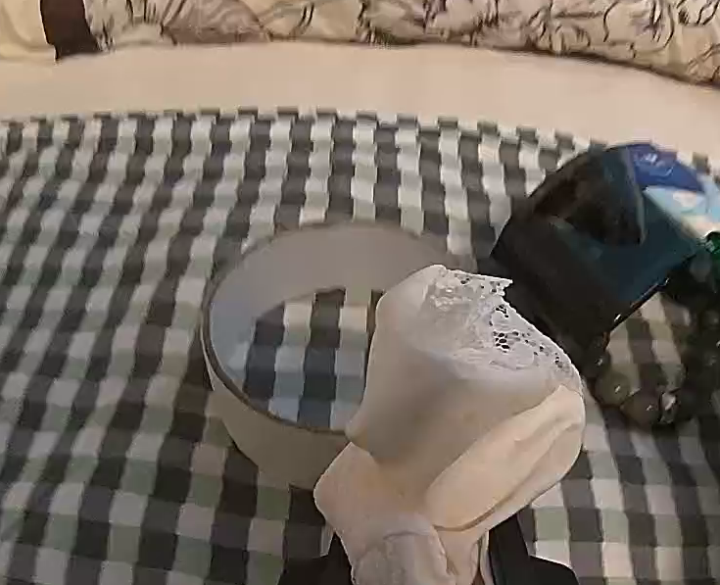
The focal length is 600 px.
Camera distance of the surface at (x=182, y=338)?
about 18.9 cm
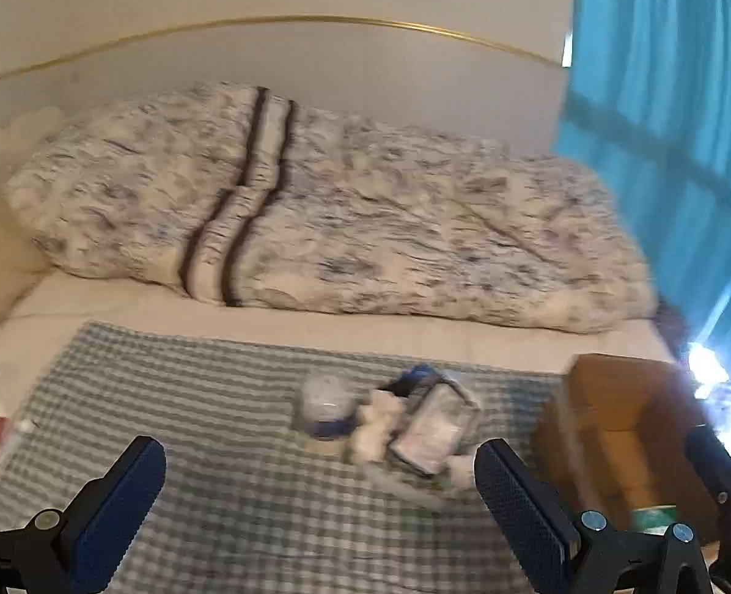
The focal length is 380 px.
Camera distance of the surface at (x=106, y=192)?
about 69.1 cm
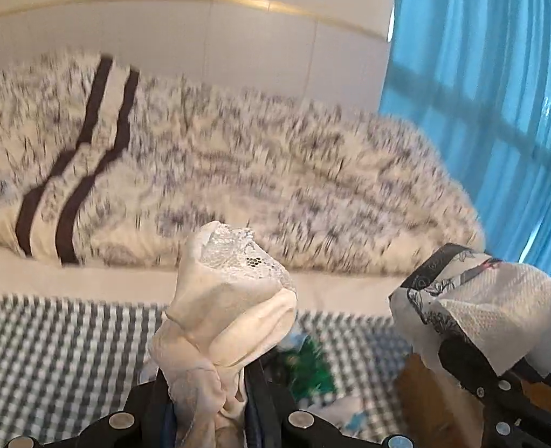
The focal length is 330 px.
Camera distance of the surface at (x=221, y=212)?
about 57.9 cm
